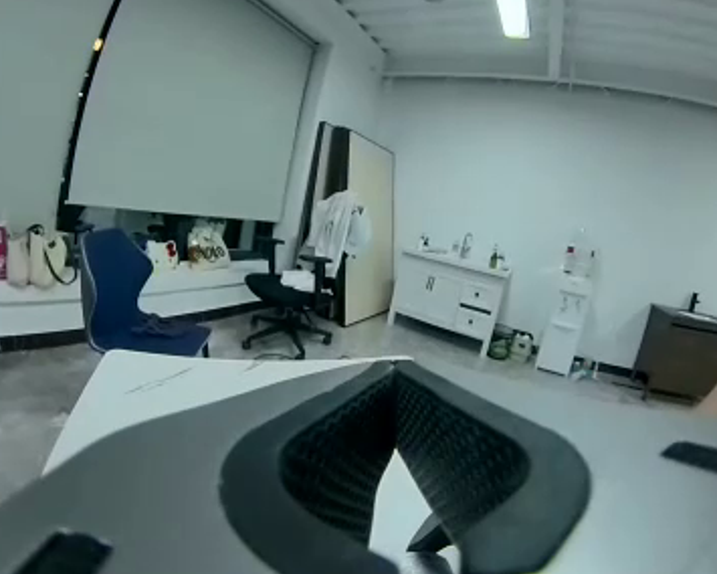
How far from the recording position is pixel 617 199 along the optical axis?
2.337 metres

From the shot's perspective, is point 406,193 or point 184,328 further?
point 406,193

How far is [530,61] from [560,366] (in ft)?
10.387

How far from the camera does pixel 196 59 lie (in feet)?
5.780

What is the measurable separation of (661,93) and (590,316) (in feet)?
7.894

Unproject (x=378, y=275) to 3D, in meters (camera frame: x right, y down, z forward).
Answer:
(0.227, -0.121, 3.489)

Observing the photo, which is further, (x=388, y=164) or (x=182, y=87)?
(x=388, y=164)

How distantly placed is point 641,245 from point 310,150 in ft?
11.409

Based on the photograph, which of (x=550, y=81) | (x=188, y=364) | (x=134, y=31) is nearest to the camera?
(x=188, y=364)

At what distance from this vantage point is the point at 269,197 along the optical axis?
110.64 inches

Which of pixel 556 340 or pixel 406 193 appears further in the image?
pixel 406 193

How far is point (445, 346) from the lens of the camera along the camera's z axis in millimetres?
2987

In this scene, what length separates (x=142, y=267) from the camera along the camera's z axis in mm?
1374

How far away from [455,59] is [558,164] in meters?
1.704

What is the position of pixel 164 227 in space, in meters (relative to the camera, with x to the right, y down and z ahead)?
(-1.677, -0.442, 2.399)

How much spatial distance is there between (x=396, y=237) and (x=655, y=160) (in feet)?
9.911

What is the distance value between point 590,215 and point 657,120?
128.6 cm

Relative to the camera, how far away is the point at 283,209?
2.980 m

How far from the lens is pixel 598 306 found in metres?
2.607

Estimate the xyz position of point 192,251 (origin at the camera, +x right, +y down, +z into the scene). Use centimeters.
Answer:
(-134.9, -24.2, 235.6)

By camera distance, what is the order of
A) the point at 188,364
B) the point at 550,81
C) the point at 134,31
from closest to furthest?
the point at 188,364, the point at 134,31, the point at 550,81

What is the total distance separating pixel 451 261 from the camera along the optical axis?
288.8 centimetres

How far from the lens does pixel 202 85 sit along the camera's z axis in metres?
1.896
